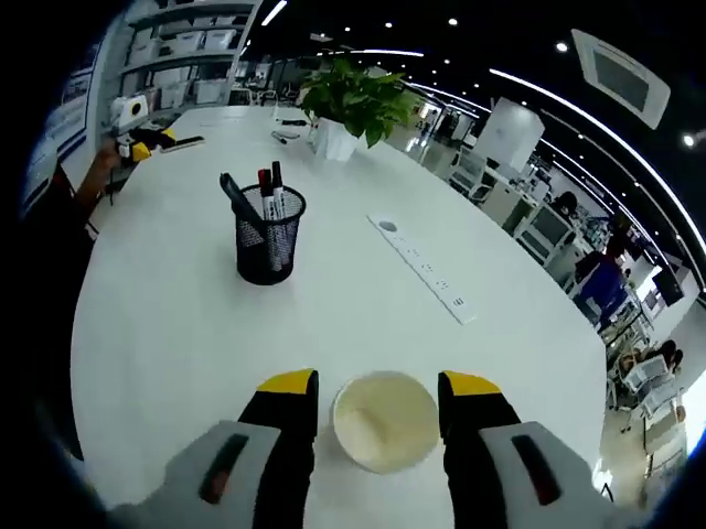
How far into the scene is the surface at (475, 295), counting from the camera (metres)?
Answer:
I'd estimate 0.42 metres.
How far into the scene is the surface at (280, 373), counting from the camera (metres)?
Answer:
I'd estimate 0.20 metres.
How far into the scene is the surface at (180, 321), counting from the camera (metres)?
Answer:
I'd estimate 0.19 metres.
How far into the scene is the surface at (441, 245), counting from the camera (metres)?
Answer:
I'd estimate 0.51 metres.
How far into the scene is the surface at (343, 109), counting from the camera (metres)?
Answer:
I'd estimate 0.53 metres.
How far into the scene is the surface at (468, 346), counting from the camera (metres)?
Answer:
I'd estimate 0.31 metres.
